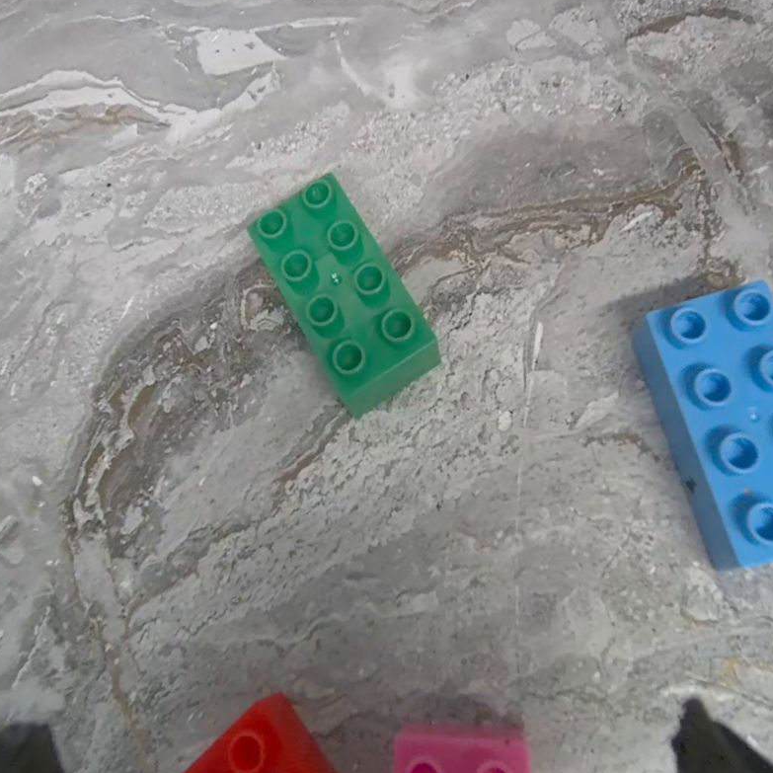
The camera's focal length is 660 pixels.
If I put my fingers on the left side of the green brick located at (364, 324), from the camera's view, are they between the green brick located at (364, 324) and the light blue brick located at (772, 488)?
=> no
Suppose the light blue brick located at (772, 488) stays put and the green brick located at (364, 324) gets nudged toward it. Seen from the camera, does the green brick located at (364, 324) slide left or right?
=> right
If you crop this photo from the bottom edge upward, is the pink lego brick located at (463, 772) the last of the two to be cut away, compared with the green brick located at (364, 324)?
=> no
